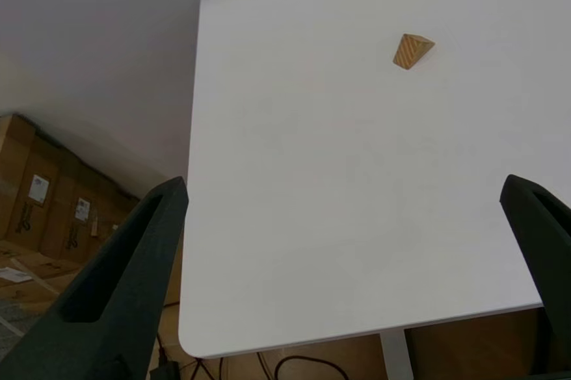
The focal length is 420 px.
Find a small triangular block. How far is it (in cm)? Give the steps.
Position in the image: (415, 45)
Edges: (404, 68), (420, 36)
Size in pixels = sqrt((420 - 404)**2 + (68 - 36)**2) = 36 px
Physical size ~ 3.8 cm
Depth = focal length * physical size / size in pixels = 420 * 3.8 / 36 = 44.3 cm
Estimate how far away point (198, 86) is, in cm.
59.3
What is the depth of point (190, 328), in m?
0.43
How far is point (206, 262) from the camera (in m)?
0.46
